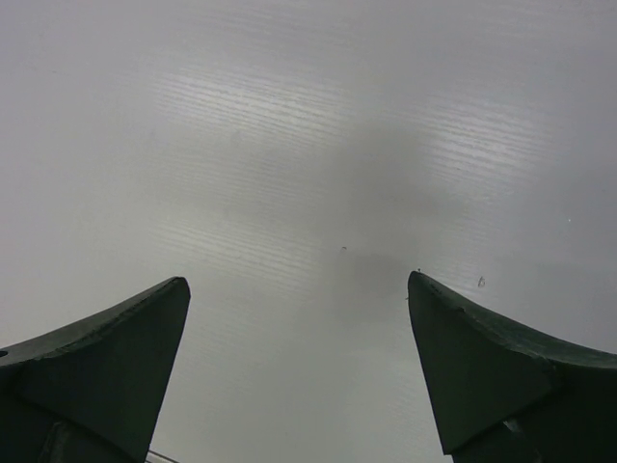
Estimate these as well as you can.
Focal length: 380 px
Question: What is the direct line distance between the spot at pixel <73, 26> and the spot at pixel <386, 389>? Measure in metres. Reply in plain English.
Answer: It's about 0.352m.

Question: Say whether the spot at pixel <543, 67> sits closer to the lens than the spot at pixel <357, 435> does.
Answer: Yep

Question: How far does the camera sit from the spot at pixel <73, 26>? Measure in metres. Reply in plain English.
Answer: Looks like 0.282m.

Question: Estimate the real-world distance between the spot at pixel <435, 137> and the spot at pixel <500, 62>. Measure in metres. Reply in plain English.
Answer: Roughly 0.055m.

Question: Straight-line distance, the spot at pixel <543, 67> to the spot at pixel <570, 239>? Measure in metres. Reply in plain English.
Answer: Around 0.102m.

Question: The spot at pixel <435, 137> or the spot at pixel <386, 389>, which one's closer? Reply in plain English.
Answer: The spot at pixel <435, 137> is the nearer one.

